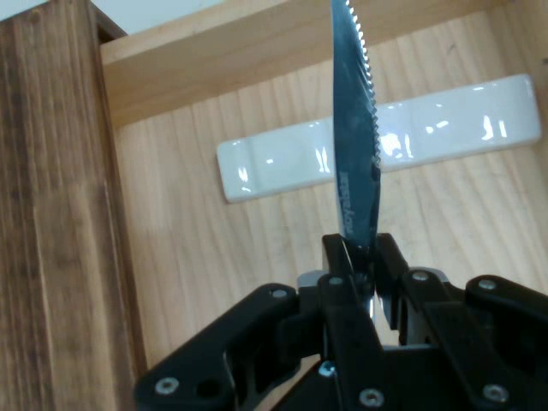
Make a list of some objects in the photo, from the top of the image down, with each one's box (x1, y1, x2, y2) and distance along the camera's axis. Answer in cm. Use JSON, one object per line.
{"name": "wooden drawer", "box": [96, 0, 548, 379], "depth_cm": 38.6}
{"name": "white ceramic tray", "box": [217, 74, 541, 202], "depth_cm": 33.9}

